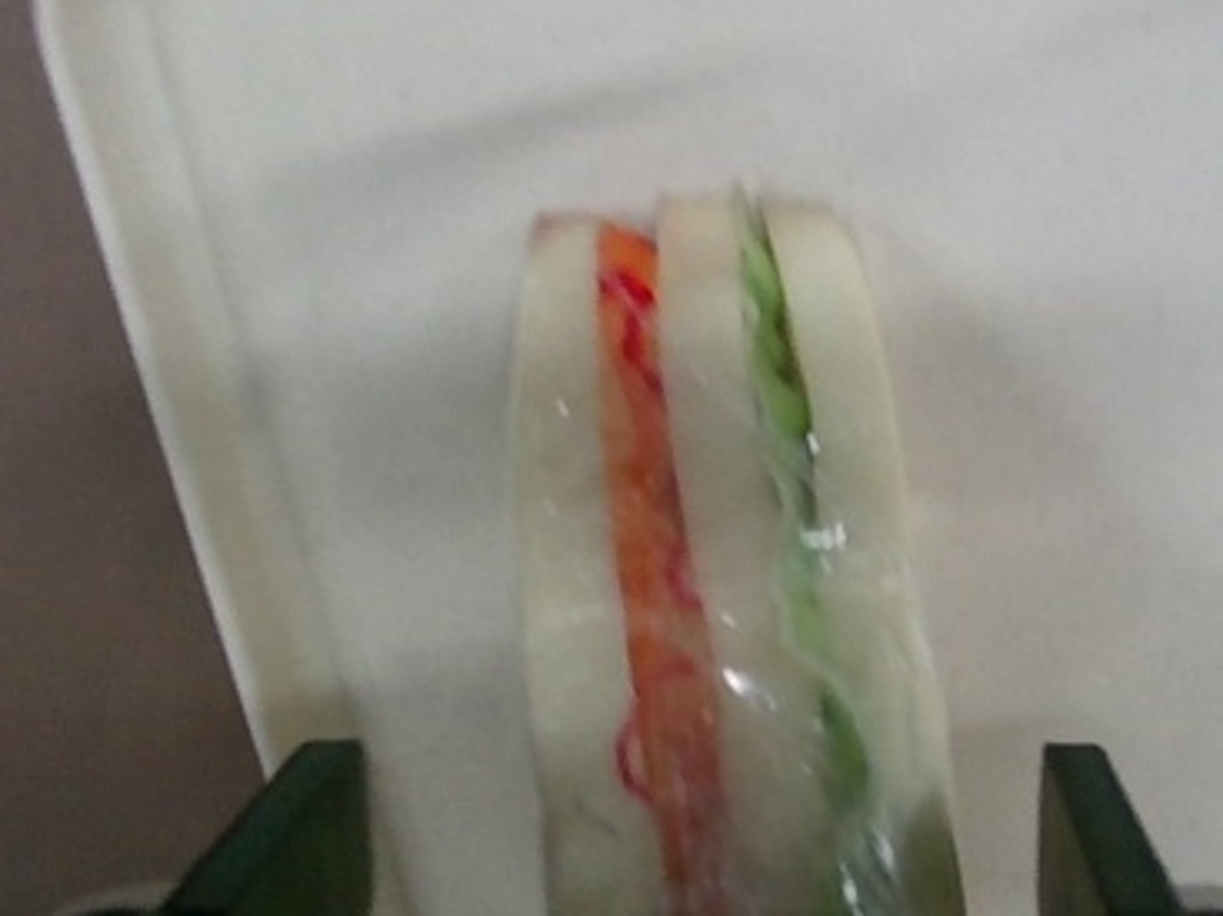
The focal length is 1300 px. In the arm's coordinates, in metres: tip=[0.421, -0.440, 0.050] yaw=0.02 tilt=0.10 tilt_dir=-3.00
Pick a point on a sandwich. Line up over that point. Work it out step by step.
Sandwich: pixel (728, 677)
Spot straight below the gripper: (712, 774)
Error right in the image ≈ 0.004 m
Error up in the image ≈ 0.021 m
Image right, in the arm's axes = (cos(yaw), sin(yaw)) = (cos(0.02), sin(0.02)) = (1.000, 0.020)
Image up, in the arm's axes = (-sin(yaw), cos(yaw)) = (-0.020, 1.000)
Move = error right × image right + error up × image up = 0.004 × (1.000, 0.020) + 0.021 × (-0.020, 1.000) = (0.004, 0.021) m
Target = tip + move = (0.421, -0.440) + (0.004, 0.021) = (0.425, -0.419) m
Length of the move = √(0.004² + 0.021²) = 0.021 m
Lined up already (within 0.02 m)? 0.021 ≥ 0.02, so no
